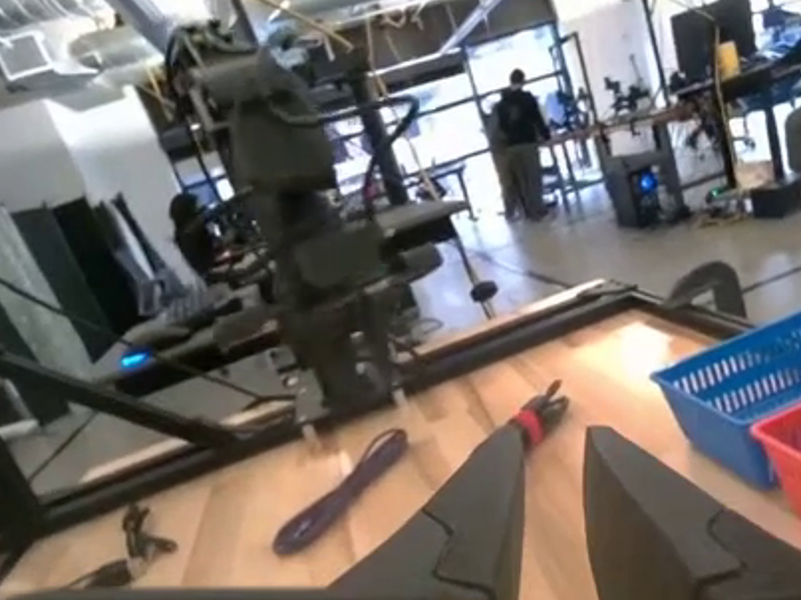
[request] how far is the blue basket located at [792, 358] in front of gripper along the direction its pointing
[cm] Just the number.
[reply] 36
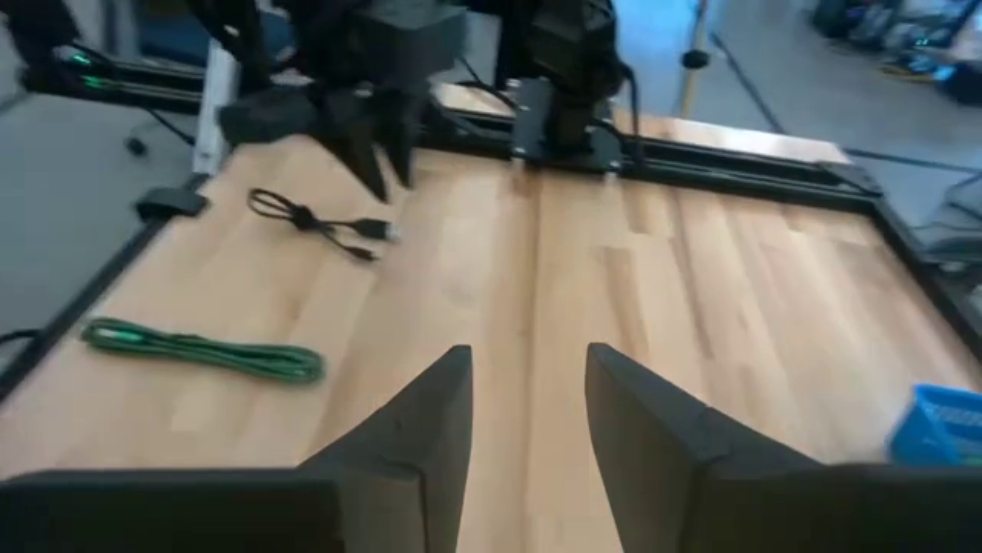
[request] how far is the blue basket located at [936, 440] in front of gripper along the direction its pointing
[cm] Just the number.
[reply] 16
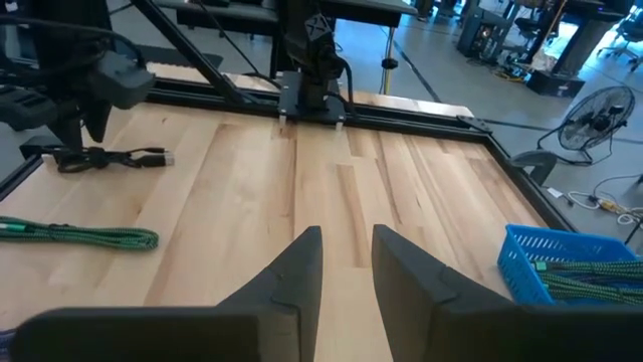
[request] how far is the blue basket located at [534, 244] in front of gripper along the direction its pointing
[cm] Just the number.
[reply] 25
